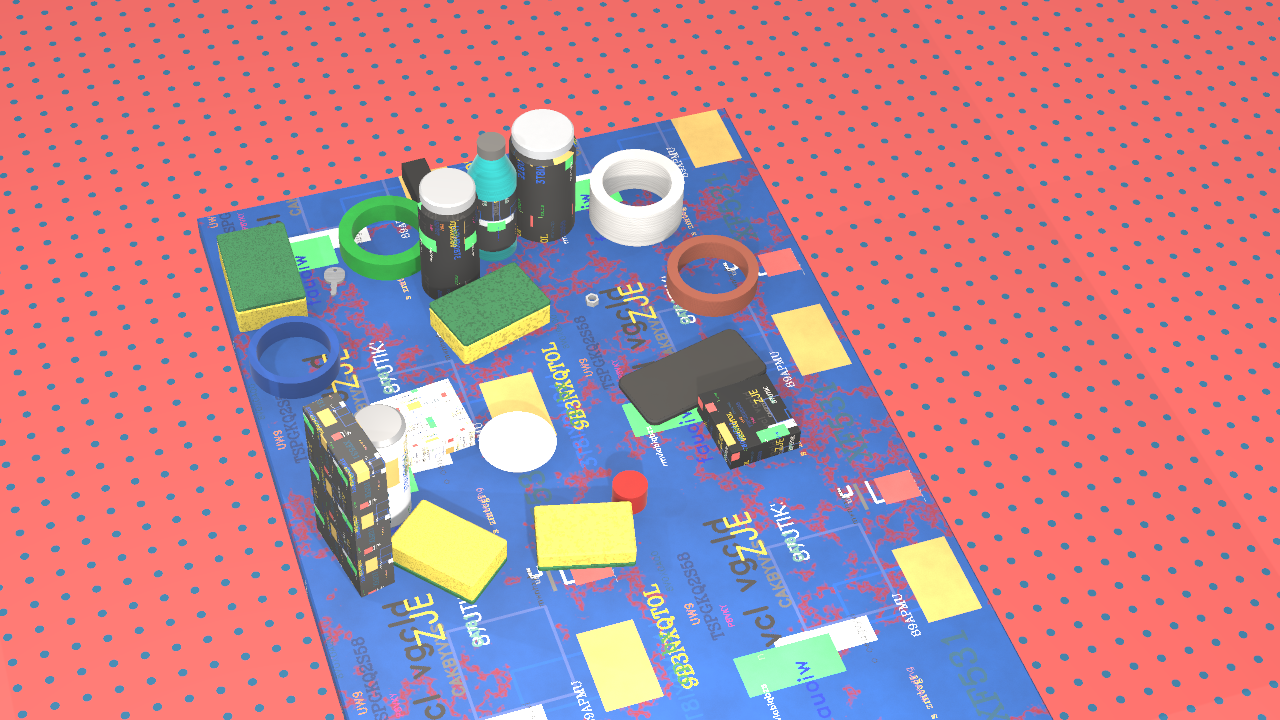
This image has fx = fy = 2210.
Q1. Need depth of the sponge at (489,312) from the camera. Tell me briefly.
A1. Approximately 230cm.

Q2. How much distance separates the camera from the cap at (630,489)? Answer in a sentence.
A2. I'd say 216cm.

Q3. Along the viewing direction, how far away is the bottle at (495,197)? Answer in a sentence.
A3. I'd say 232cm.

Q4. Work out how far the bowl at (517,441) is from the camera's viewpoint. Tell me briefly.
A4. Close to 222cm.

